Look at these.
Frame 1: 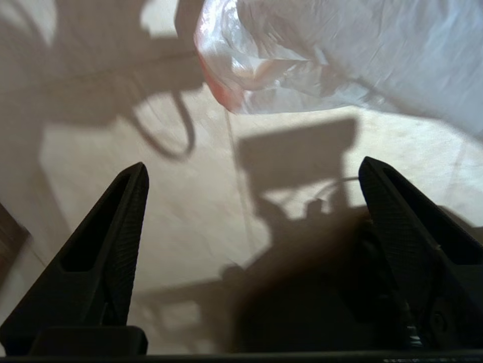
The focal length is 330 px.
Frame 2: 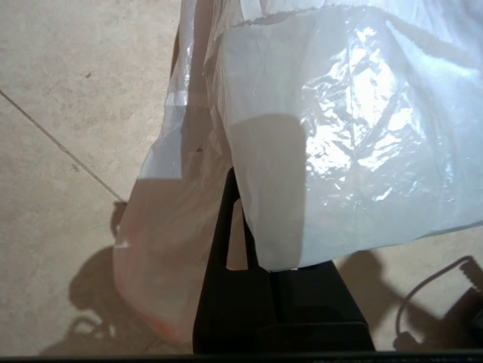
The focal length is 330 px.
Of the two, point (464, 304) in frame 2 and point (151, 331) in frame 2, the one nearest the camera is point (151, 331) in frame 2.
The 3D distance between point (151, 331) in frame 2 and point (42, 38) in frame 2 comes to 13.2 inches.
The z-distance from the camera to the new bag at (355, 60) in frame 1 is 13.7 inches.
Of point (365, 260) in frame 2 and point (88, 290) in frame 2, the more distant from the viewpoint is point (365, 260) in frame 2.
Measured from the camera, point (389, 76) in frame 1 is 14.8 inches away.
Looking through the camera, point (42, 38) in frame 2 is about 13.2 inches away.
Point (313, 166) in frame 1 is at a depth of 17.1 inches.
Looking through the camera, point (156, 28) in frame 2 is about 14.2 inches away.
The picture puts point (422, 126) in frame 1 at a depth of 16.7 inches.
